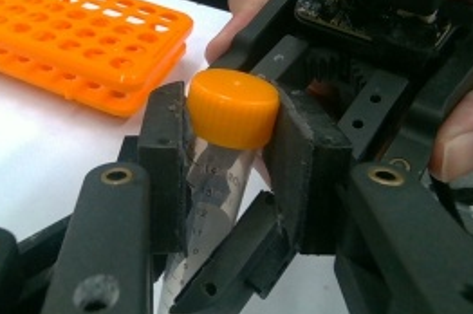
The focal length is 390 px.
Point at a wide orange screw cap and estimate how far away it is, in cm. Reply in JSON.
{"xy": [231, 100], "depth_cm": 8.7}
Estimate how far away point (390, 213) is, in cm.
6.0
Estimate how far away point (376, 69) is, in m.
0.118
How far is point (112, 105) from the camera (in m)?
0.294
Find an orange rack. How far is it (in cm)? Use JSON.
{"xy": [85, 42], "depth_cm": 30.1}
